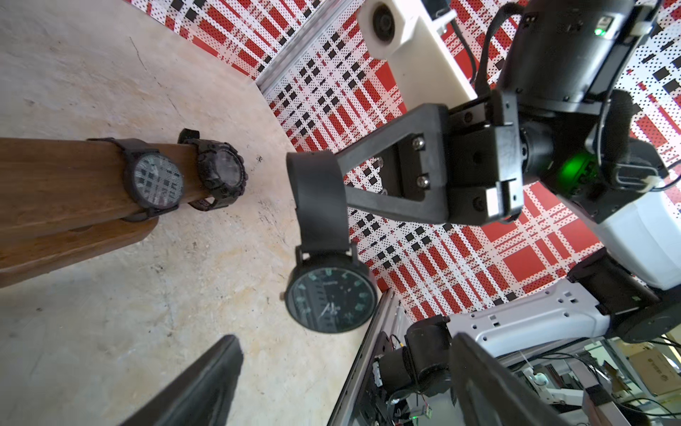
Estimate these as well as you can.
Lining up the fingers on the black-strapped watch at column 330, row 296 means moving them 0.6 centimetres to the left and 1.5 centimetres up.
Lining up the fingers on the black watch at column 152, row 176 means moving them 14.2 centimetres to the left and 2.9 centimetres up.
